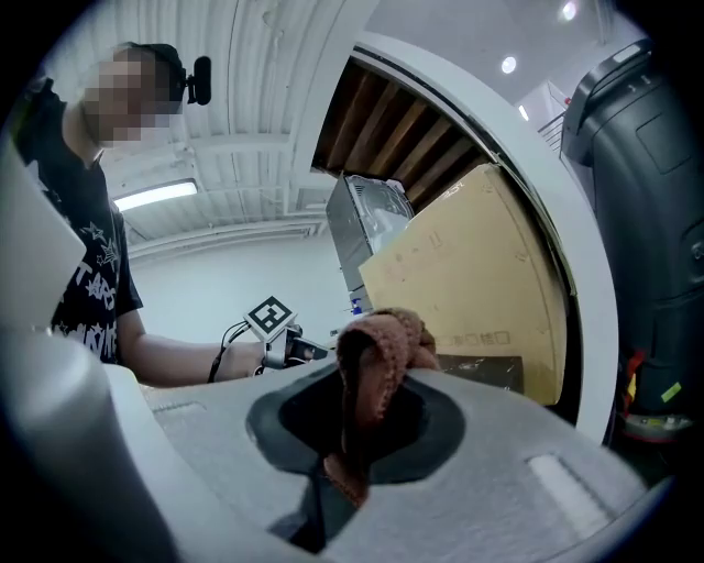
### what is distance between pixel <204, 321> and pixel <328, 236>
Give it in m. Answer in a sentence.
The distance separating pixel <204, 321> and pixel <328, 236> is roughly 2.59m.

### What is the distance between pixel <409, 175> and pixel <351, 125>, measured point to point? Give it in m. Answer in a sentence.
In the real scene, pixel <409, 175> and pixel <351, 125> are separated by 0.83m, point to point.

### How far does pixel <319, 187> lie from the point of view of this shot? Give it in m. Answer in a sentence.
The range from the camera to pixel <319, 187> is 2.07m.

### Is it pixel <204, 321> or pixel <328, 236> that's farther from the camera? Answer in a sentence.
Of pixel <204, 321> and pixel <328, 236>, the one sitting further away is pixel <328, 236>.

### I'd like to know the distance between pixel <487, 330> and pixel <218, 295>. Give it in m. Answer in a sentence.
The direct distance between pixel <487, 330> and pixel <218, 295> works out to 3.05m.

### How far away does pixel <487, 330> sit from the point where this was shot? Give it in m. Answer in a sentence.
Looking through the camera, pixel <487, 330> is about 0.28m away.

